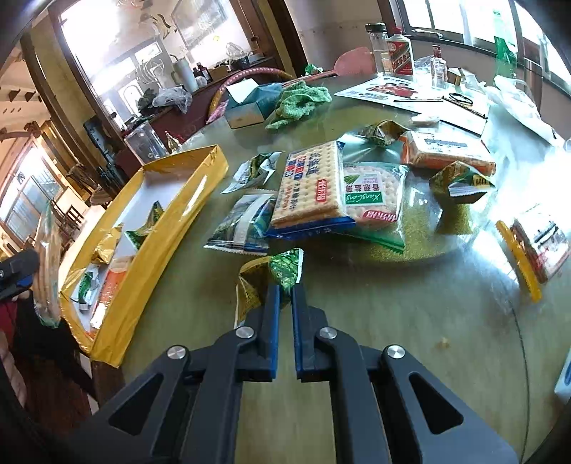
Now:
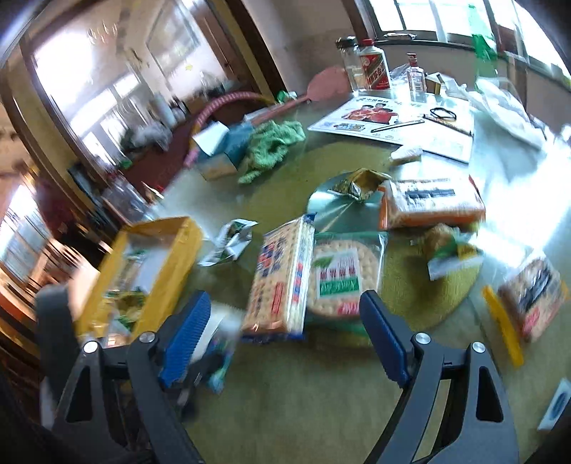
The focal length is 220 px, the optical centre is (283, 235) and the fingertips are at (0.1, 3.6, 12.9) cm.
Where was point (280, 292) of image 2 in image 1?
[324, 186]
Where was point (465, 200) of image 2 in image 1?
[477, 154]
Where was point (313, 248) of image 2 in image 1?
[341, 169]
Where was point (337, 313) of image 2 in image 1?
[362, 218]
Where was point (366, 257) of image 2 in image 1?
[388, 180]
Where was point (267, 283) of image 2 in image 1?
[303, 182]
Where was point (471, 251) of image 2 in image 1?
[485, 183]
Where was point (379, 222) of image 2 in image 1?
[401, 160]
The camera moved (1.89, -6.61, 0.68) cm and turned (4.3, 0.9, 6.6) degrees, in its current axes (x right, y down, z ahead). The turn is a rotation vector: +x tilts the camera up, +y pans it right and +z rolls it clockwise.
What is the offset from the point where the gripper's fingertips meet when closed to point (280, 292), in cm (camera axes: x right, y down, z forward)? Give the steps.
Same point in image 1: (324, 186)
Lens distortion: small
With the camera's turn undone = (324, 186) rotated by (-4.3, -0.9, -6.6) degrees = (315, 199)
Shift in y = 199 − 292 = -93 px
Pixels from centre = 199 − 235 = -36 px
Depth = (focal length × move down − pixels from centre × move ahead) / shift = (220 × (-6.61) − (-36) × 0.68) / (-93) = (-1454.2 − (-24.48)) / (-93) = -1429.72 / (-93) = 15.4 cm
Right of the camera = (x − centre x) × depth / focal length = (280 − 283) × 15.4 / 220 = -0.2 cm
Down from the camera = (y − centre y) × depth / focal length = (292 − 235) × 15.4 / 220 = 4.0 cm
From the fingertips = (right, down, depth) − fingertips = (-0.2, 4.0, 15.4) − (0.1, 3.6, 12.9) = (-0.3, 0.4, 2.5) cm
Between the fingers? no
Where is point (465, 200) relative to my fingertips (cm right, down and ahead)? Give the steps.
Same point in image 1: (477, 154)
Lens distortion: too large to triangulate
Estimated depth ≈ 16.1 cm
Right of the camera ≈ 18.1 cm
Down from the camera ≈ -3.4 cm
From the fingertips = (right, down, depth) − fingertips = (18.1, -3.4, 16.1) − (0.1, 3.6, 12.9) = (18.0, -7.0, 3.2) cm
Between the fingers? no
